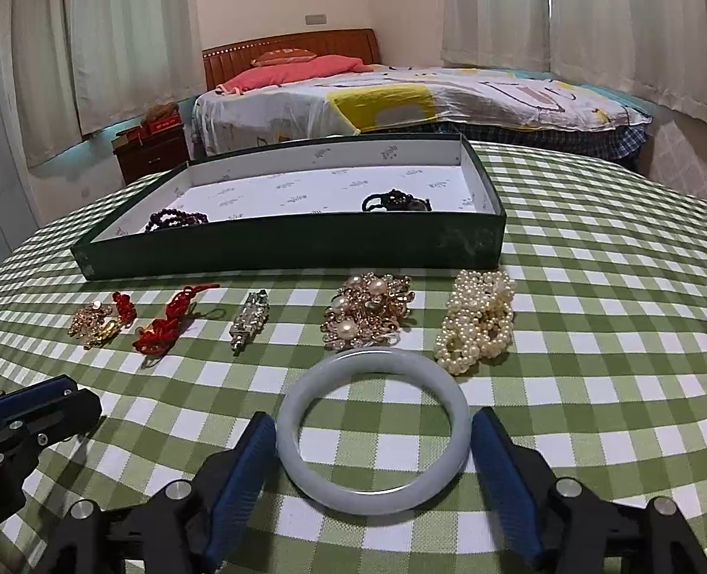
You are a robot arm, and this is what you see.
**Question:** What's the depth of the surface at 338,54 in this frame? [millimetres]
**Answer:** 2410 mm.

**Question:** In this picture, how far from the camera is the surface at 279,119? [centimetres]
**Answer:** 76.1 cm.

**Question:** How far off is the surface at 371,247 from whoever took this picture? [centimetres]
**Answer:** 20.0 cm.

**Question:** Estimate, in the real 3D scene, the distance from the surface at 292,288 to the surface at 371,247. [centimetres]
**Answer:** 5.0 cm.

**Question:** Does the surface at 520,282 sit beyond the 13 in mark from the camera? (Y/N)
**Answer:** N.

